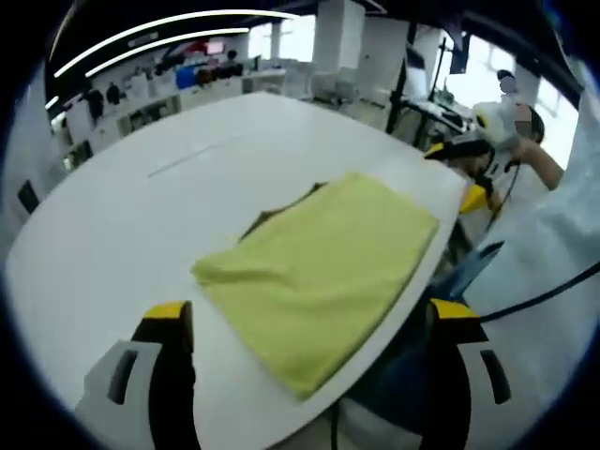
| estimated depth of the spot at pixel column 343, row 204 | 13.7 inches |
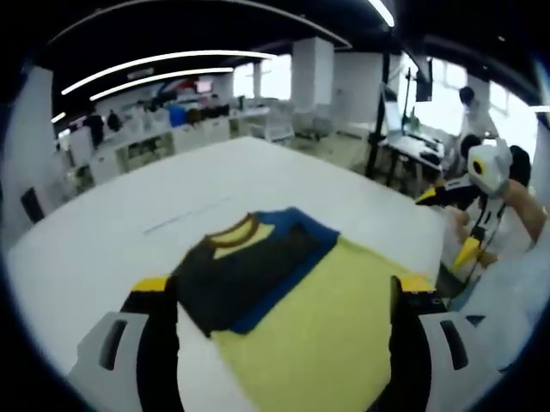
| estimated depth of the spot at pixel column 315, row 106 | 127.1 inches |
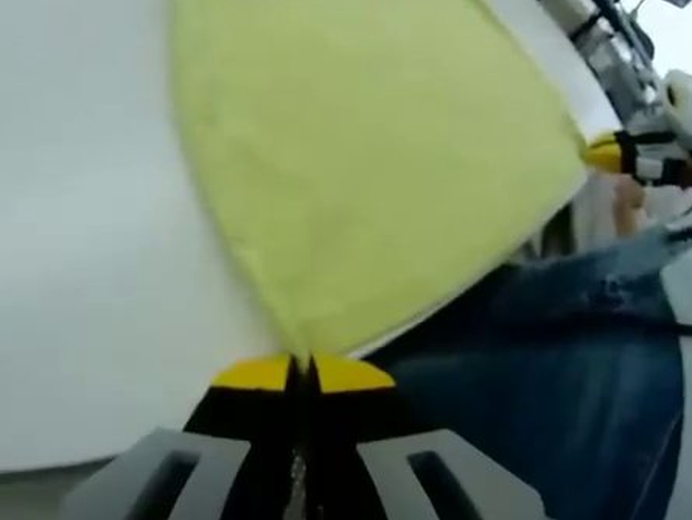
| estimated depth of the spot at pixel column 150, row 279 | 4.2 inches |
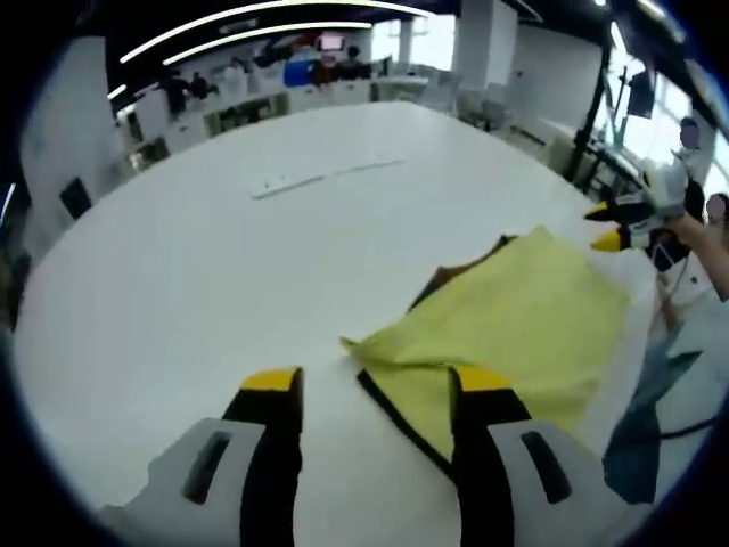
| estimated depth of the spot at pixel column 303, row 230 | 12.0 inches |
